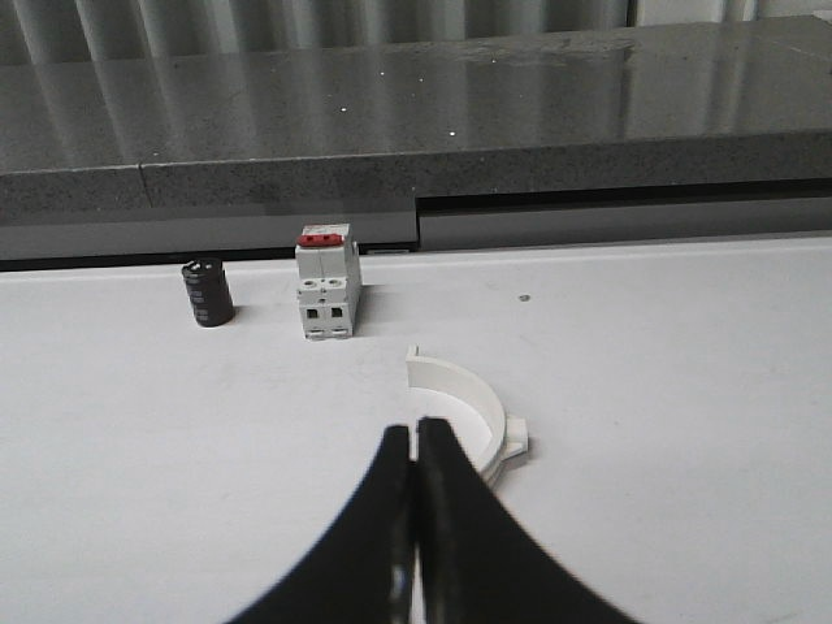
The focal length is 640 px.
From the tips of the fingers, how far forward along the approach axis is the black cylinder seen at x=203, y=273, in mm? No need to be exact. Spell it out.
Three hundred forty-five millimetres

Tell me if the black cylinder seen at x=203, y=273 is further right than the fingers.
Nope

